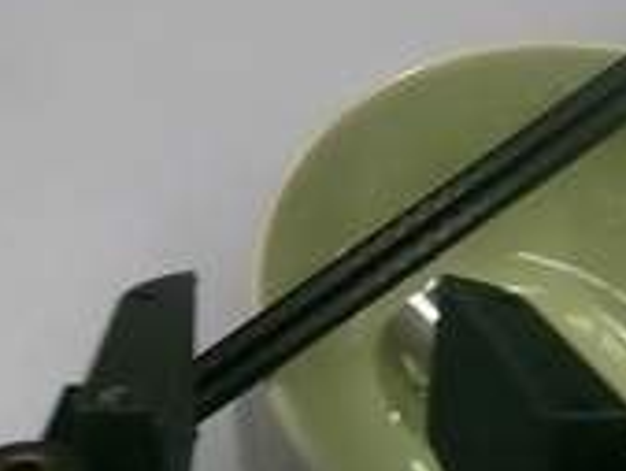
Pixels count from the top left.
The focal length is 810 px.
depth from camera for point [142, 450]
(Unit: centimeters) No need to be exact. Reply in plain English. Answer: In this image, the depth of point [142, 450] is roughly 7cm.
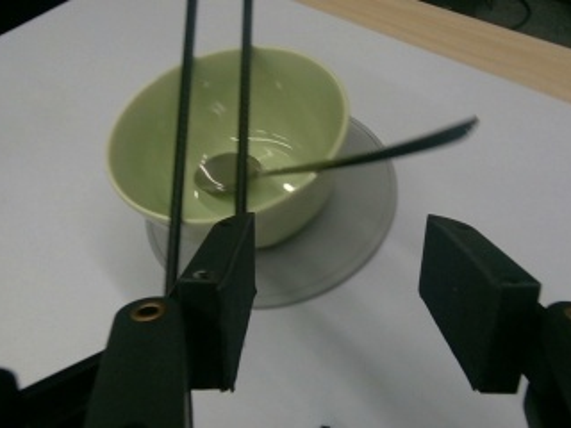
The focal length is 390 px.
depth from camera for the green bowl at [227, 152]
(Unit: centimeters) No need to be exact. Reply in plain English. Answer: In this image, the depth of the green bowl at [227, 152] is roughly 25cm.
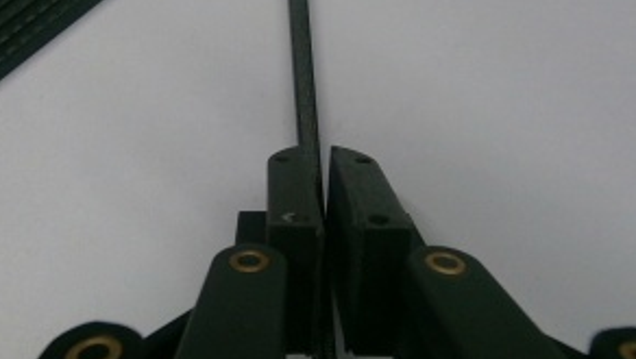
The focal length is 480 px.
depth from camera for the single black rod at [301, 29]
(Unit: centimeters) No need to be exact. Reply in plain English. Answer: In this image, the depth of the single black rod at [301, 29] is roughly 14cm.
